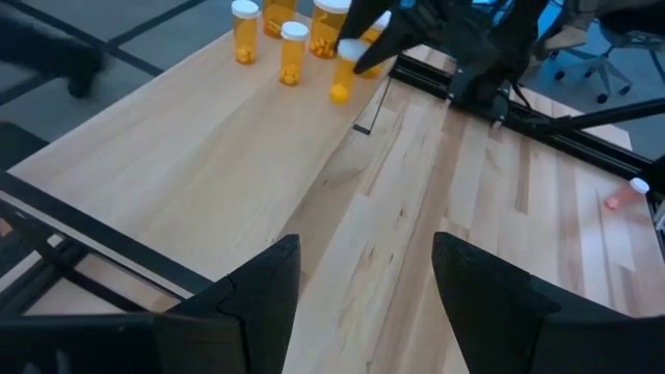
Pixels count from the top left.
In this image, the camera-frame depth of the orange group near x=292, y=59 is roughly 352 millimeters.
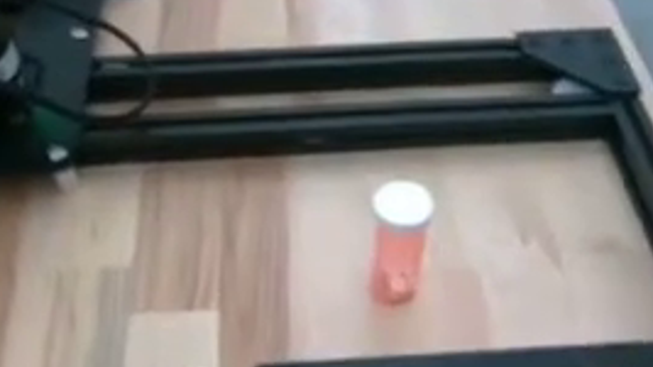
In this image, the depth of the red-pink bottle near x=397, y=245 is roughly 358 millimeters.
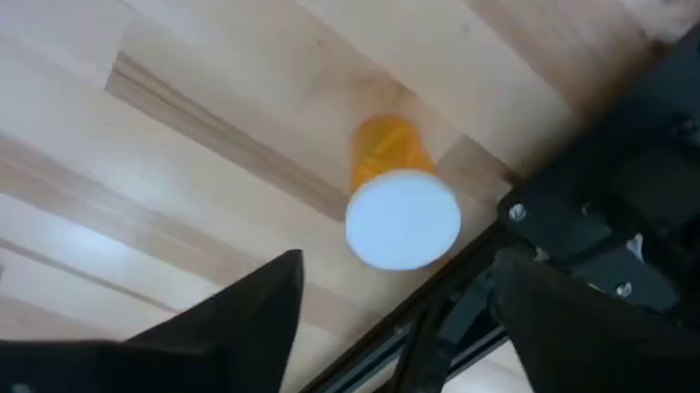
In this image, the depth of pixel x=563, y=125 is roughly 201 millimeters.
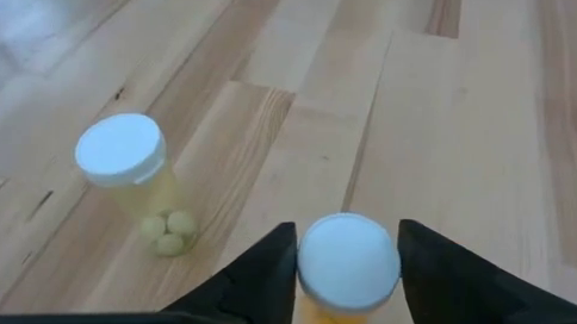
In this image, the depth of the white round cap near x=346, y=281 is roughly 92 millimeters.
